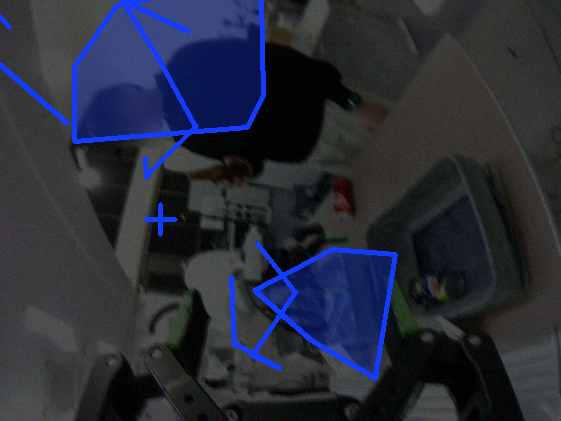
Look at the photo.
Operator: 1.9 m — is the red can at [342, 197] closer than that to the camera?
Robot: Yes.
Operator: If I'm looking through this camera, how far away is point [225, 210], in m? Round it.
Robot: 5.2
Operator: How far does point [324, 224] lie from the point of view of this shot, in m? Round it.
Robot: 1.1
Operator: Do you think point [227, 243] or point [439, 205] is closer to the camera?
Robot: point [439, 205]
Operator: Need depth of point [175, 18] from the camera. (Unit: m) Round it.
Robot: 3.4
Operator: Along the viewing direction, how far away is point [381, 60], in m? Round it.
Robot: 2.3
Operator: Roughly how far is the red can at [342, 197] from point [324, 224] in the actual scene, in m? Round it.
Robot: 0.2
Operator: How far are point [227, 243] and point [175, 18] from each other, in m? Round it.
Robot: 3.6
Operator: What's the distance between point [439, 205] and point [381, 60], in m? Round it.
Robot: 2.2
